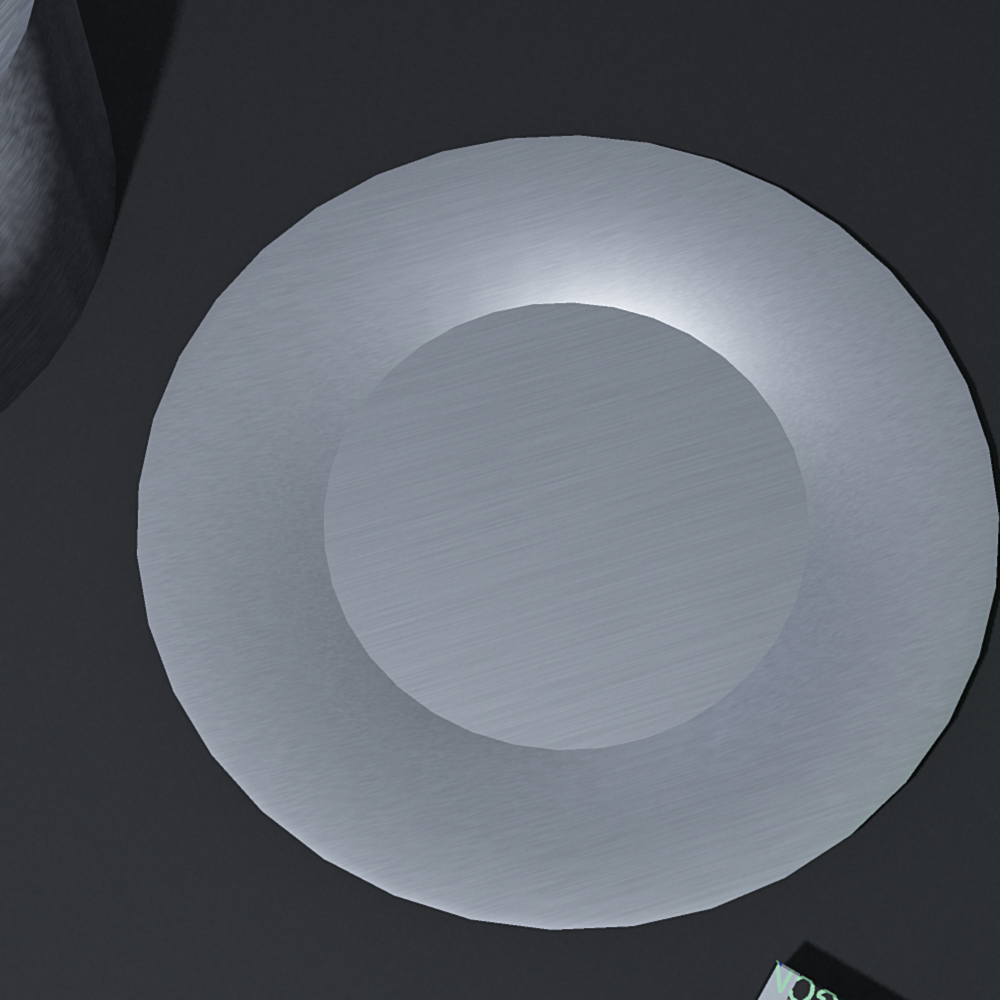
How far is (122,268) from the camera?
0.615 m

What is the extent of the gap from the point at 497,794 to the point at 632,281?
0.153m

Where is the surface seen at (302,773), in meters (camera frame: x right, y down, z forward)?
(-0.050, 0.069, 0.543)

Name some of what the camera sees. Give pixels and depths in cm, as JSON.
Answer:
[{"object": "plate", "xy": [567, 532], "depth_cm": 57.7}]

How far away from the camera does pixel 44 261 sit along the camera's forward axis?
22.45 inches

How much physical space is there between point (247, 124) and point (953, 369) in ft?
0.709

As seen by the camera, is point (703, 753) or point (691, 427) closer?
point (703, 753)

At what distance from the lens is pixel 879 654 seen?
1.821ft

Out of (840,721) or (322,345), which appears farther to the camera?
(322,345)

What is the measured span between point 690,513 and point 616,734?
0.213ft

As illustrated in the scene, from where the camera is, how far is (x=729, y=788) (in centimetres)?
54.2

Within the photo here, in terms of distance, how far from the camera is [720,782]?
54.3 cm

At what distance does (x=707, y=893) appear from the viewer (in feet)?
1.733

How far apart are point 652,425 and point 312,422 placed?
0.093 metres

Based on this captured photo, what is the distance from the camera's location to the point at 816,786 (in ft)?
1.772

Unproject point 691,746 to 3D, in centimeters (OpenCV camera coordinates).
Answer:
(4.9, 6.3, 55.1)

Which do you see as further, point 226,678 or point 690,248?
point 690,248

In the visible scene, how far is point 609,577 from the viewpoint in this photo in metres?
0.572
